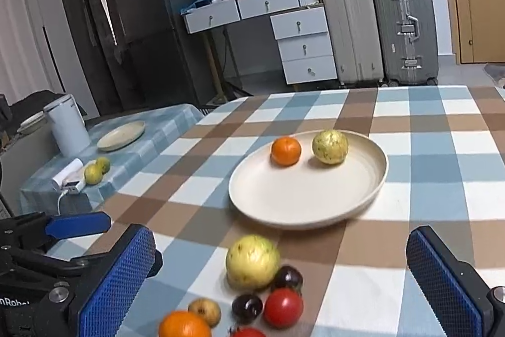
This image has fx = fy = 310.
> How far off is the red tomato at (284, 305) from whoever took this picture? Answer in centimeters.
It's about 21.3cm away.
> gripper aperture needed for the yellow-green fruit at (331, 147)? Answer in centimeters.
Approximately 4.6cm.
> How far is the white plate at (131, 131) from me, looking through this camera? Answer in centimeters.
About 101.2cm.
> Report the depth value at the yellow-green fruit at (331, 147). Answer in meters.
It's 0.389m away.
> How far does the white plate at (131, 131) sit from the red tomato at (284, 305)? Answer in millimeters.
About 978mm, straight-line.
